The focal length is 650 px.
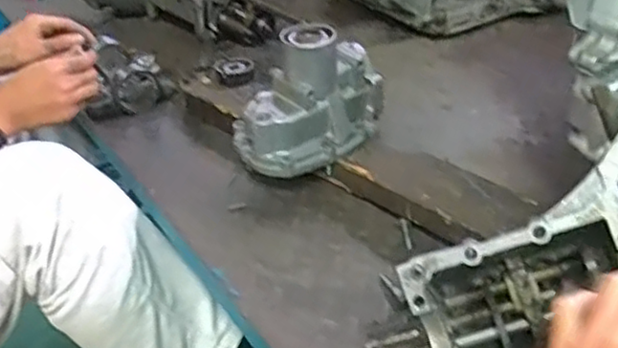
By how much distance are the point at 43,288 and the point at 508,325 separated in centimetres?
51.5

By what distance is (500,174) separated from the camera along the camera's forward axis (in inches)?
30.42

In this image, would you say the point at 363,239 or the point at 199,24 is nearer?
the point at 363,239

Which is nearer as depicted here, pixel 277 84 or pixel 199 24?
pixel 277 84

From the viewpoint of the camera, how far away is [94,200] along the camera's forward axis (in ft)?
2.470

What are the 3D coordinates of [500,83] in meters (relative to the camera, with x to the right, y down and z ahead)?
(0.309, -0.145, 1.052)

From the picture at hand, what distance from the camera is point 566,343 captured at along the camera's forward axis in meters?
0.390

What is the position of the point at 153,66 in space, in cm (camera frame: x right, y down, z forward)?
(-24.0, -16.6, 100.8)

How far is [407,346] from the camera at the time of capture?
585 mm

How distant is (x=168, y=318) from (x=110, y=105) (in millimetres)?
333

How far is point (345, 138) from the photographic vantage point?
0.784 meters

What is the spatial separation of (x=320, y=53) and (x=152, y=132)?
327mm

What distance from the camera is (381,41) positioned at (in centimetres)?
118.8

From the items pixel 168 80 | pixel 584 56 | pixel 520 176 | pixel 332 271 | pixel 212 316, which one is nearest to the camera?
pixel 584 56

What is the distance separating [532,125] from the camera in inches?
36.79

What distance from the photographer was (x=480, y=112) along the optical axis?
0.969m

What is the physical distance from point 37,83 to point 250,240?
1.158ft

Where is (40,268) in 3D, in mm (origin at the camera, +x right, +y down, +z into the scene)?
(-301, 106, 733)

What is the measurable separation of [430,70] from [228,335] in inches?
21.12

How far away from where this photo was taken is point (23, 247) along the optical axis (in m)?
0.711

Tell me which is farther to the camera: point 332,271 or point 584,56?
point 332,271

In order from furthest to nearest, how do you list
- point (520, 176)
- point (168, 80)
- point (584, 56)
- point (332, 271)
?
point (168, 80) → point (520, 176) → point (332, 271) → point (584, 56)

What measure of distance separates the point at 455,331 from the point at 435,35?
70.2 centimetres
